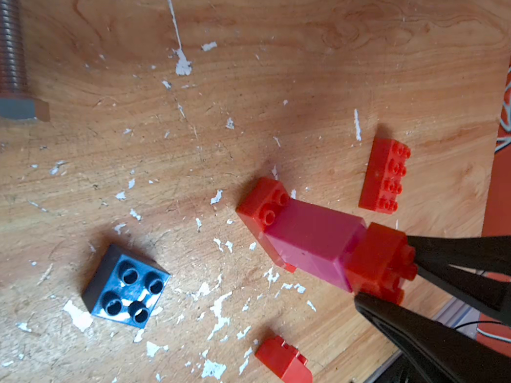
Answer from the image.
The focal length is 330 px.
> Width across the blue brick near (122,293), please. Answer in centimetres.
3.5
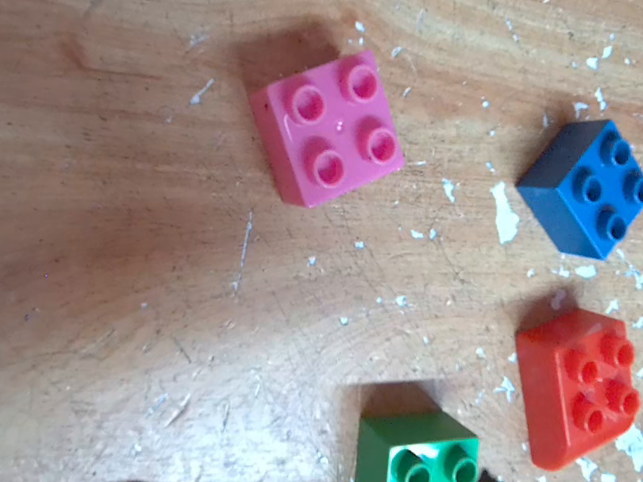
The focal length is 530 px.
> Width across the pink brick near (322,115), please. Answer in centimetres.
3.5
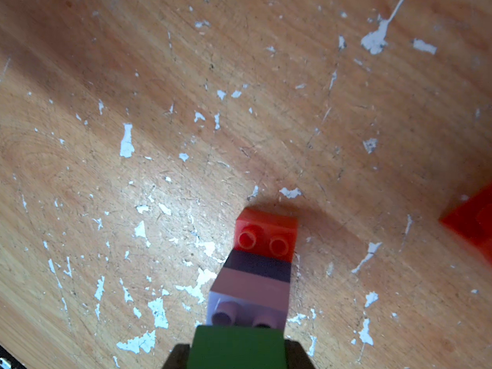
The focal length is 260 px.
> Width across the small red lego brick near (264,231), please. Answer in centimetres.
2.1
